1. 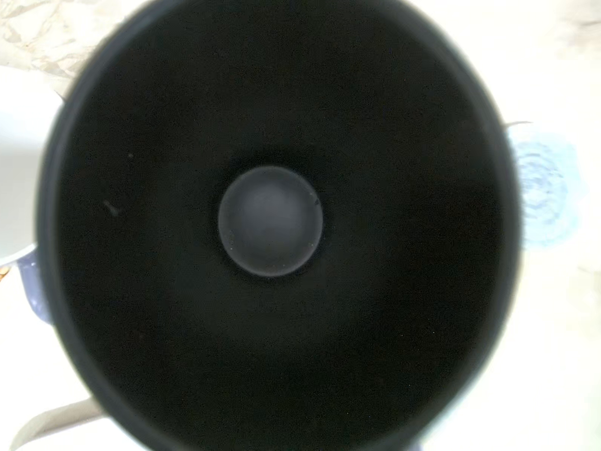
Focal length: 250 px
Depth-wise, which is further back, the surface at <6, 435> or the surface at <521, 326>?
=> The surface at <521, 326>.
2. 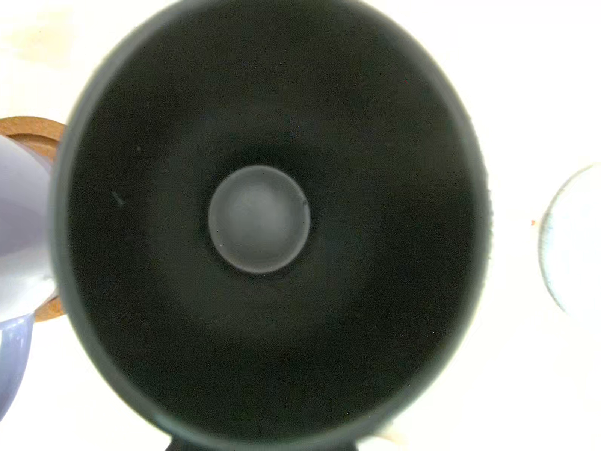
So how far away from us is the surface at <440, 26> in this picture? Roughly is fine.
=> 180 millimeters.
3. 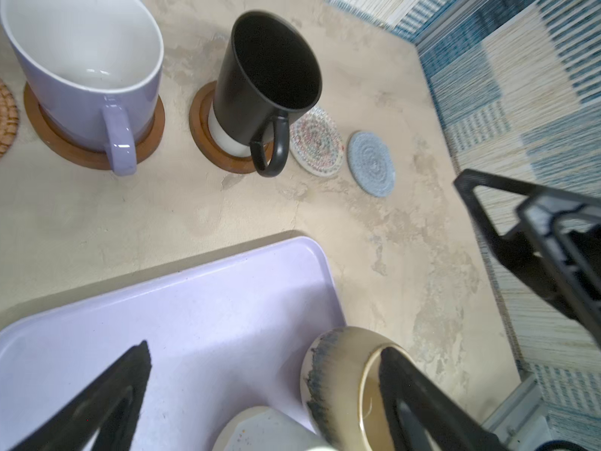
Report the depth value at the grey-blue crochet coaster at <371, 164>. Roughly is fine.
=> 427 millimeters.
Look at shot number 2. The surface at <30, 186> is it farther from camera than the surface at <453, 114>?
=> Yes.
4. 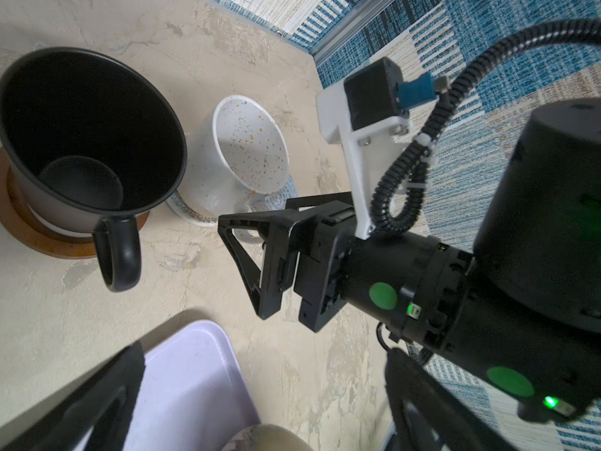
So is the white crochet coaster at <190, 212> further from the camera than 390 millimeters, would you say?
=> No.
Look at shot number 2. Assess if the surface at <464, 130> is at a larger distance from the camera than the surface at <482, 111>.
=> No.
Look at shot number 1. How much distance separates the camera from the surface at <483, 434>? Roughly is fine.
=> 240 millimeters.
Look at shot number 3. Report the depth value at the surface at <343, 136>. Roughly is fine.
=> 411 millimeters.
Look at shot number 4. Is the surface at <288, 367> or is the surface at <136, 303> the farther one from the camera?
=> The surface at <288, 367>.
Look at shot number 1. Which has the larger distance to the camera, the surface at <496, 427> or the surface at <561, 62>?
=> The surface at <561, 62>.
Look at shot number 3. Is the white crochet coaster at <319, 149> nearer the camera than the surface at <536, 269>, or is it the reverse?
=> The surface at <536, 269>.
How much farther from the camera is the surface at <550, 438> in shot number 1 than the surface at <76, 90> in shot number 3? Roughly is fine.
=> 124 millimeters.
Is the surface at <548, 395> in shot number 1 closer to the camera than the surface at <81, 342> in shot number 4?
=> No.
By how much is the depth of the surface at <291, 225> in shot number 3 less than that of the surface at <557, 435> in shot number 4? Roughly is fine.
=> 222 millimeters.
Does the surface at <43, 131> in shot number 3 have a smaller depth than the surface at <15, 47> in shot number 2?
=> No.
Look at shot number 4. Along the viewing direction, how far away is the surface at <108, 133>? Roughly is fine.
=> 171 millimeters.
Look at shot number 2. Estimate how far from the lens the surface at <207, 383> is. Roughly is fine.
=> 60 millimeters.
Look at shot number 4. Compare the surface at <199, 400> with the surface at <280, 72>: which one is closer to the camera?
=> The surface at <199, 400>.
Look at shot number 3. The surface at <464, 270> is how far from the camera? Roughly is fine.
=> 528 millimeters.
